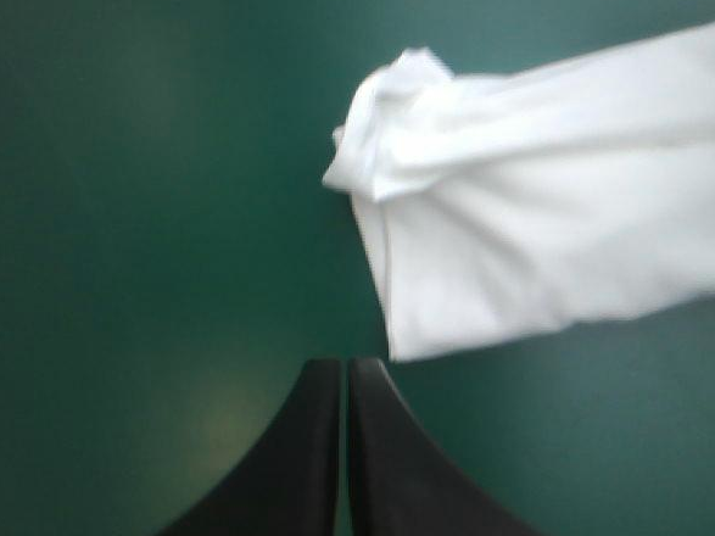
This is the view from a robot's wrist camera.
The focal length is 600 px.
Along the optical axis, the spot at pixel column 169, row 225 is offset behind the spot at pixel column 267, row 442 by 268 mm.
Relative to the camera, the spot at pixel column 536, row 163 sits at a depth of 310 mm.
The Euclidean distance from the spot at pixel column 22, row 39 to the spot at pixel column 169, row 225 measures 163 mm.
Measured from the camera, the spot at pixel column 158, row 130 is 360 mm away.
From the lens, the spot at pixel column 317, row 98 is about 345 mm away.
